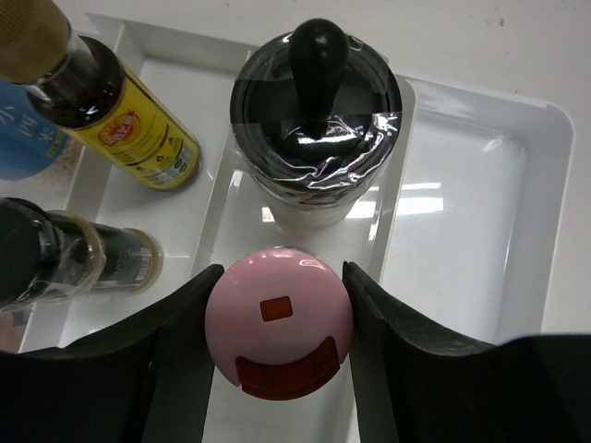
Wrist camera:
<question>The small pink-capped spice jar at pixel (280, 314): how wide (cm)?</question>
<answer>~4.6 centimeters.</answer>
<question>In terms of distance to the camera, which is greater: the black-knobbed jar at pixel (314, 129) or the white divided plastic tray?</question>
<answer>The white divided plastic tray.</answer>
